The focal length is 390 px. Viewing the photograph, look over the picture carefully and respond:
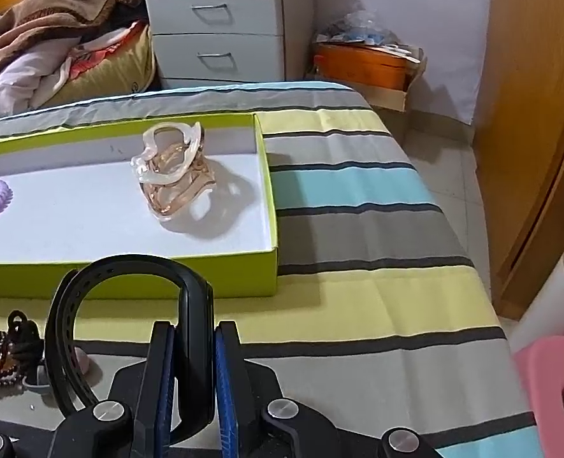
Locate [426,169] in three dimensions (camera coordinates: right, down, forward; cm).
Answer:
(48.3, -19.3, 122.8)

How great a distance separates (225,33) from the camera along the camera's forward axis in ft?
3.099

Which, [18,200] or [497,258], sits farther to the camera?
[497,258]

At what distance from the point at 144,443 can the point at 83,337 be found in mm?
135

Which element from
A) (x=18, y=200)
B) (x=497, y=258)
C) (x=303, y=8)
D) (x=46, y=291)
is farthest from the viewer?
(x=303, y=8)

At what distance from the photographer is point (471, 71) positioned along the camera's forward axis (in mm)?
1231

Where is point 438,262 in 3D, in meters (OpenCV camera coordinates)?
(0.097, 0.019, 0.227)

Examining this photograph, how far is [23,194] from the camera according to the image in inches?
10.38

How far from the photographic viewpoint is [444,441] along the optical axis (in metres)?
0.147

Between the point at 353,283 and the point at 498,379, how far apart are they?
98 millimetres

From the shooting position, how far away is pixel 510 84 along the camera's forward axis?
0.840 metres

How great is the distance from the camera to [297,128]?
0.344 meters

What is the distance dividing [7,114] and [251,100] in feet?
1.829

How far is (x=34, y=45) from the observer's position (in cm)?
75.5

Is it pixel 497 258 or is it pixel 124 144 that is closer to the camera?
pixel 124 144

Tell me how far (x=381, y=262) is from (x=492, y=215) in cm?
89.2

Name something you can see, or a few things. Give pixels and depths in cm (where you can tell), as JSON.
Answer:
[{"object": "black band", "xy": [129, 292]}, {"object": "striped cloth", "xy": [352, 222], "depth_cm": 25.1}]

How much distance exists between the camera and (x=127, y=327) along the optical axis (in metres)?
0.185
